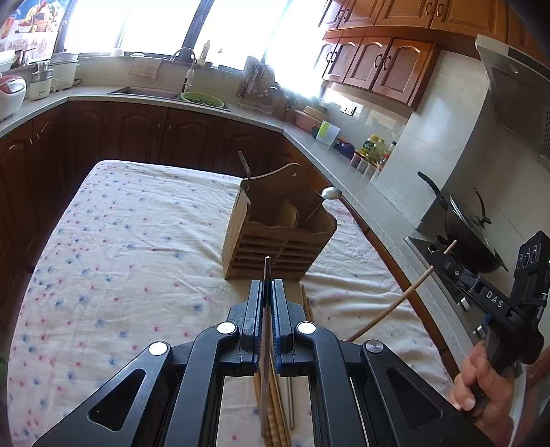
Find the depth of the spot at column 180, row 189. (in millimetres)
471mm.
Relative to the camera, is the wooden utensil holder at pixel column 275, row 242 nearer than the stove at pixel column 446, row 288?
Yes.
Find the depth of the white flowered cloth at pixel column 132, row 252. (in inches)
11.5in.
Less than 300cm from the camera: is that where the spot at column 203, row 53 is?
Yes.
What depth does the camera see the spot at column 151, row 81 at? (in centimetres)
122.6cm.
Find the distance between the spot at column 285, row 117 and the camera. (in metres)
1.631m.
